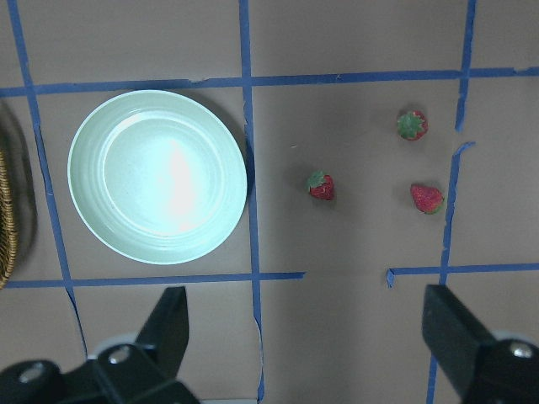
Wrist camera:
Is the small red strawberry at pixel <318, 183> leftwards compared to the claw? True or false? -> False.
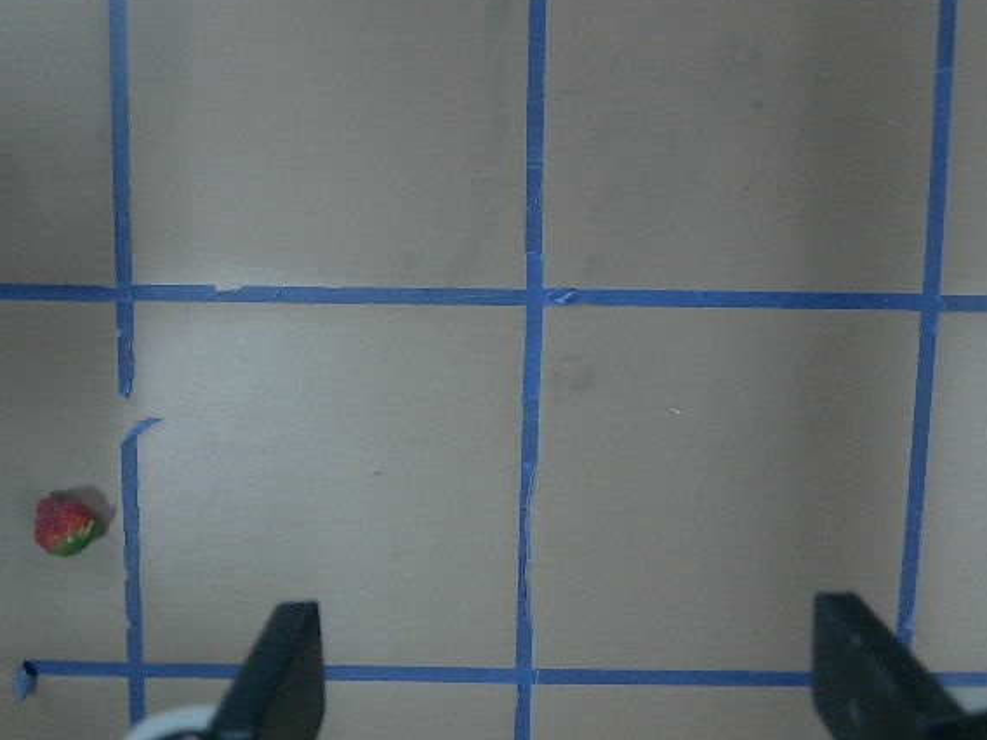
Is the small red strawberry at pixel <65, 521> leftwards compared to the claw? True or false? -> True.
